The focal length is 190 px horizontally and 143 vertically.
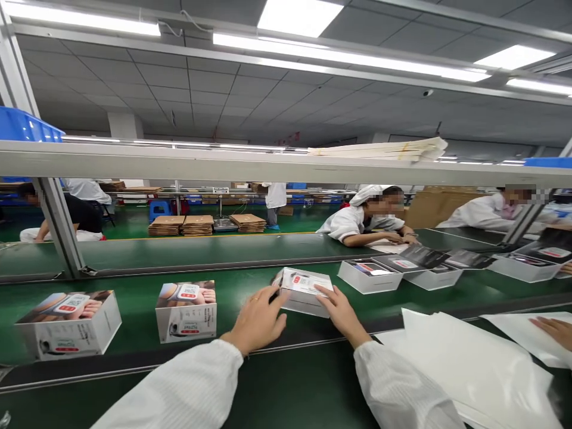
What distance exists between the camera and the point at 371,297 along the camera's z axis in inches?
28.85

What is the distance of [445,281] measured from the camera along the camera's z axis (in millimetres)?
818

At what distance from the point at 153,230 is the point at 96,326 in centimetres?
279.6

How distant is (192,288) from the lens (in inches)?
15.31

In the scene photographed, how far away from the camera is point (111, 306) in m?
0.33

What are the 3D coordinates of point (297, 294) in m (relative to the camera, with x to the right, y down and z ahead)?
(0.027, 0.290, 0.535)

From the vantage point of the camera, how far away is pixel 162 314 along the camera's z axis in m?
0.32

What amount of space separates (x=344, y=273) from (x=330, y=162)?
57.1 cm

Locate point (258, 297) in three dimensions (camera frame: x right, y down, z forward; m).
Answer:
(-0.061, 0.234, 0.398)

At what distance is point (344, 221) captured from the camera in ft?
3.94

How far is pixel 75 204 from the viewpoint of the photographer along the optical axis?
4.233 ft

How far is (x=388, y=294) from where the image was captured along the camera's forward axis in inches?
29.58

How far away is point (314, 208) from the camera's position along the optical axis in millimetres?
8137

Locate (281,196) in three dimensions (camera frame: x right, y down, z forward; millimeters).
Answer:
(-109, -422, 3326)
